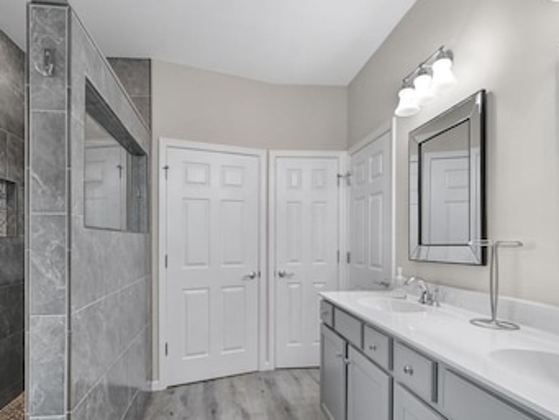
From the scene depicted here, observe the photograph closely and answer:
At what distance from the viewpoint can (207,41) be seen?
2.99 meters

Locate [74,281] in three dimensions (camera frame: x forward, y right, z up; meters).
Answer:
(1.38, -0.77, -0.27)

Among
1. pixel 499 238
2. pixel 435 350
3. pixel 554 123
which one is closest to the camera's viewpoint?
pixel 435 350

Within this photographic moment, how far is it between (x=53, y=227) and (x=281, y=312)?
2.51 metres

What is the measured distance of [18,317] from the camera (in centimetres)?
267

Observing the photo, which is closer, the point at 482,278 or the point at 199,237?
the point at 482,278

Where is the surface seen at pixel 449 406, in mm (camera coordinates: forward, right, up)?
(1095, 490, -574)

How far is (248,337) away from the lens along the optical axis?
341cm

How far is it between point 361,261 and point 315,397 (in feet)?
3.80

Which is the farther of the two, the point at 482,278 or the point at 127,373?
the point at 127,373

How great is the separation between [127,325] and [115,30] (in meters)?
2.08

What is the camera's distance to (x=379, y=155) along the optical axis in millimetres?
2973

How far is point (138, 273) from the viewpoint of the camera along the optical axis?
2.69 meters

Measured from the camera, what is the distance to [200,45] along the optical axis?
304cm

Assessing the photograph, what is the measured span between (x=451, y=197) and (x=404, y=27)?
4.22ft

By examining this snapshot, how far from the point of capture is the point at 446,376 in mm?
1124

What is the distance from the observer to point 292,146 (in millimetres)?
3696

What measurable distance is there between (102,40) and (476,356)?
3.12 m

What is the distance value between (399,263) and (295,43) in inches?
70.5

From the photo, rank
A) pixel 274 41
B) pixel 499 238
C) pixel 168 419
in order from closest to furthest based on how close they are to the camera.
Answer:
pixel 499 238
pixel 168 419
pixel 274 41

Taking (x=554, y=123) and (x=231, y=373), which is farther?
(x=231, y=373)

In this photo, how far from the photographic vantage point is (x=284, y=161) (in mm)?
3647

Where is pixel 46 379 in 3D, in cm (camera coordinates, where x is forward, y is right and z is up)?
(129, -85, -62)
